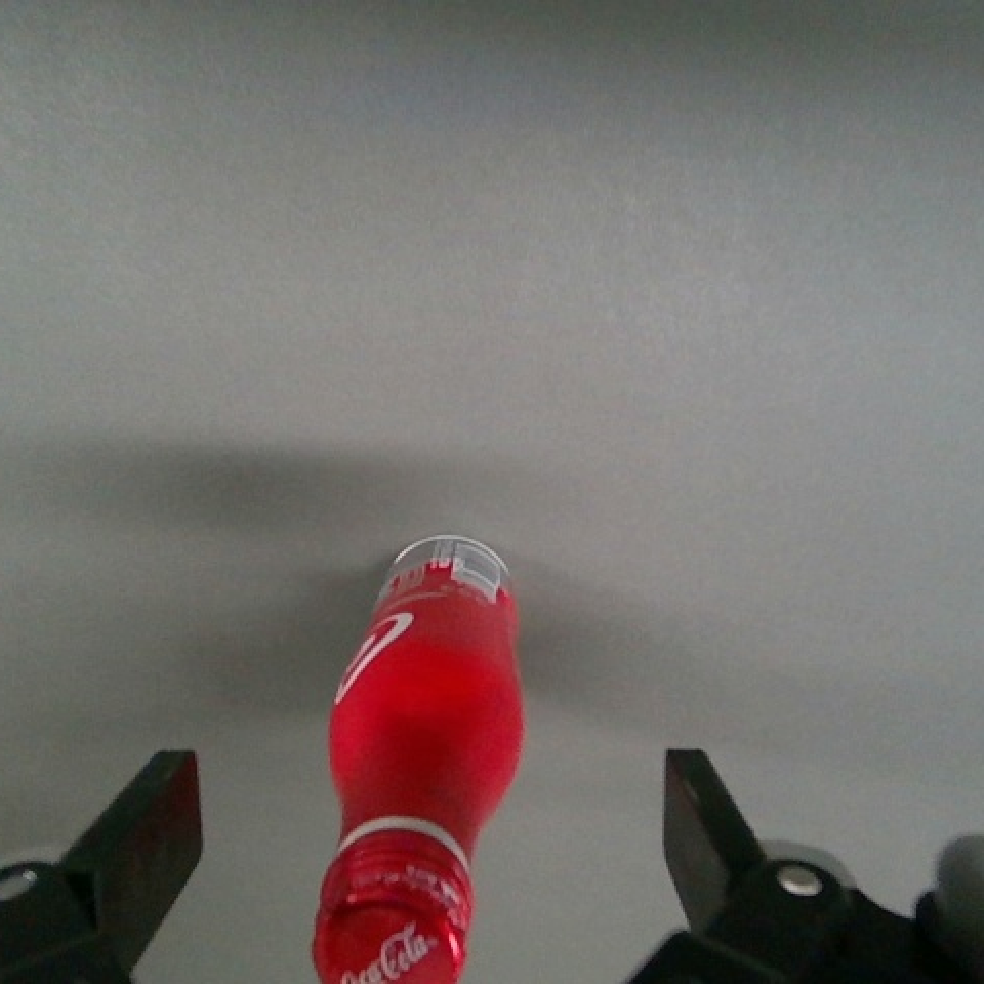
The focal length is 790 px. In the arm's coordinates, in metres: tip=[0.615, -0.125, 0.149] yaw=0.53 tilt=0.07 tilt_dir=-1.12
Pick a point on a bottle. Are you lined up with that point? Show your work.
Bottle: pixel (425, 761)
Going straight down, the gripper lands at: (429, 718)
Error right in the image ≈ -0.001 m
Error up in the image ≈ -0.005 m
Image right, in the arm's axes = (cos(yaw), sin(yaw)) = (cos(0.53), sin(0.53)) = (0.863, 0.506)
Image up, in the arm's axes = (-sin(yaw), cos(yaw)) = (-0.506, 0.863)
Move = error right * image right + error up * image up = -0.001 * (0.863, 0.506) + (-0.005) * (-0.506, 0.863) = (0.002, -0.005) m
Target = tip + move = (0.615, -0.125) + (0.002, -0.005) = (0.617, -0.130) m
Distance to move = sqrt(0.002^2 + (-0.005)^2) = 0.005 m
Lined up (within 0.02 m)? 0.005 < 0.02, so yes
